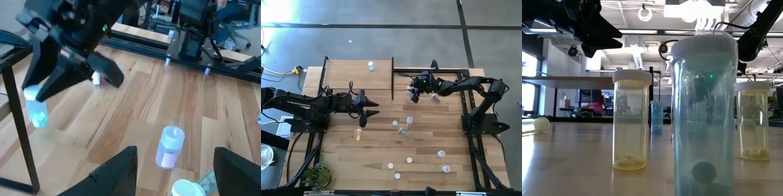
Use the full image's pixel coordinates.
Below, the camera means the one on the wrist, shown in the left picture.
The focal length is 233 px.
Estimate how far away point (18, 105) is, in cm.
20.0
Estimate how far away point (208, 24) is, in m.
0.560
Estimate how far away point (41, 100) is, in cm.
32.2
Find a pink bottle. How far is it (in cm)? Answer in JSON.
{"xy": [169, 146], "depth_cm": 32.2}
